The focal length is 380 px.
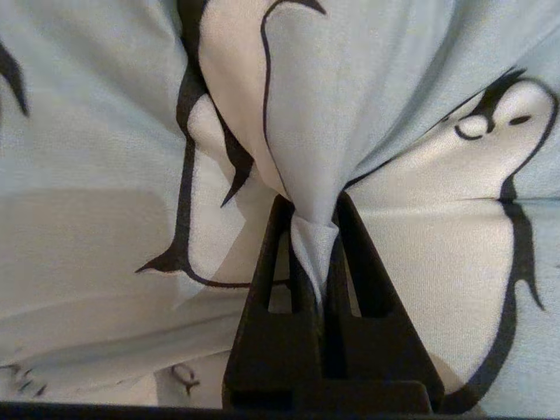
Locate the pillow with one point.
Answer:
[78, 146]

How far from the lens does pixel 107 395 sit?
133 millimetres

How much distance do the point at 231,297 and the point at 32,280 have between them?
7.1 cm

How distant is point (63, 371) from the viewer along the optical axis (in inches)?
5.31

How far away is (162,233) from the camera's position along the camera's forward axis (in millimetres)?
134

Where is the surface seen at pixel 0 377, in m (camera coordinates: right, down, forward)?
(-0.101, 0.060, 0.134)

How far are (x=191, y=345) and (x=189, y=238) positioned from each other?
37 millimetres

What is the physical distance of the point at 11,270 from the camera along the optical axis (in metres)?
0.134

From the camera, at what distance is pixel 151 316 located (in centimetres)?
13.5

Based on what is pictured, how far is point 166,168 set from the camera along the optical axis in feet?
0.439

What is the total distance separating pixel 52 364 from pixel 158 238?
0.061m

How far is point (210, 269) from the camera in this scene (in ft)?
0.438

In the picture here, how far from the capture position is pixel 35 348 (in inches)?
5.37

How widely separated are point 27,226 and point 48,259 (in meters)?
0.014

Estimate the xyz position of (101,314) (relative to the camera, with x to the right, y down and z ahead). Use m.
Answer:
(-0.065, 0.038, 0.136)
